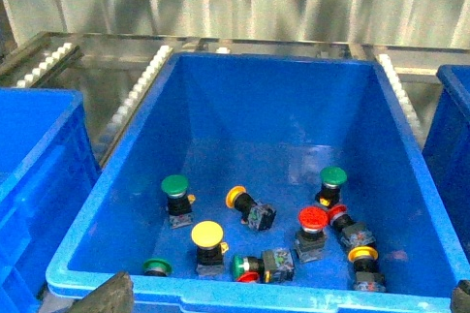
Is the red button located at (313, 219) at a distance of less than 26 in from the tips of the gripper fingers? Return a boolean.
True

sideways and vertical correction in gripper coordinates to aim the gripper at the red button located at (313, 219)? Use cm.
Aligning the claw with the red button located at (313, 219) in the gripper's own frame takes 7 cm right and 21 cm down.

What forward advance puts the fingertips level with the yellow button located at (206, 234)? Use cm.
33 cm.

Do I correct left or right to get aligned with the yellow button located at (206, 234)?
It's left for the yellow button located at (206, 234).

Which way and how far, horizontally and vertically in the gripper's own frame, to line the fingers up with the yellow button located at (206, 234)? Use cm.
It's 7 cm left and 21 cm down in the gripper's frame.

